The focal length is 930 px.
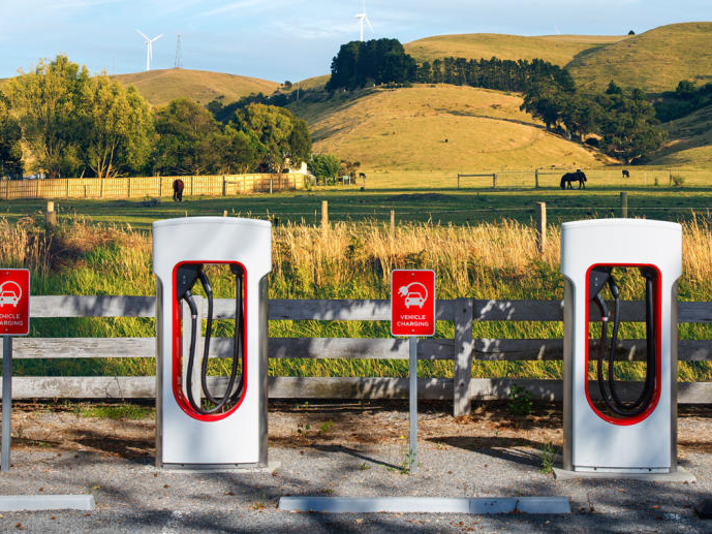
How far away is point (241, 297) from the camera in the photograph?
24.9 ft

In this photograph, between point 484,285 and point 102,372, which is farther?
point 484,285

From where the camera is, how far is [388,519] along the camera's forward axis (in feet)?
20.0

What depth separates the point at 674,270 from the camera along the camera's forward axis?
7.23 meters

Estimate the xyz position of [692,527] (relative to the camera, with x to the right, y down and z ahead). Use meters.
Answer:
(2.16, 1.67, 5.91)

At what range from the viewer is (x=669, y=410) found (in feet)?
23.7

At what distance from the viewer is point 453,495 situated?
6593mm

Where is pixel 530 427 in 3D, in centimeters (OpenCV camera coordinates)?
(167, 153, 883)

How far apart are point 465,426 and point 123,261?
453 inches

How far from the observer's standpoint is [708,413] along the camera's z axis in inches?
369

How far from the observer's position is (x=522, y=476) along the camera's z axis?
23.3ft

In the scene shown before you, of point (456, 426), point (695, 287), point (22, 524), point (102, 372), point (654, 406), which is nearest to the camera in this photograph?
point (22, 524)

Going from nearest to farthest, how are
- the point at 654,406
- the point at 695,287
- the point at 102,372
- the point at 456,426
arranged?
the point at 654,406, the point at 456,426, the point at 102,372, the point at 695,287

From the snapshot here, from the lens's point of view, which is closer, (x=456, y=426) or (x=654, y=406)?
(x=654, y=406)

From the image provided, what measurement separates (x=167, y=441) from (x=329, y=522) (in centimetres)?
184

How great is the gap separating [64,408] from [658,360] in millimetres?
5885

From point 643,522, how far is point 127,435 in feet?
15.4

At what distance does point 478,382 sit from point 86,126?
250ft

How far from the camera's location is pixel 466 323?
29.5 ft

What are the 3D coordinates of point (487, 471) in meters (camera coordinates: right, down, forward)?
(1.03, 1.60, 7.22)

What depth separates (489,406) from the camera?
31.4 ft

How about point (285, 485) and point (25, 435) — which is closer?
point (285, 485)

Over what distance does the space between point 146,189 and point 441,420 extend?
70374 millimetres
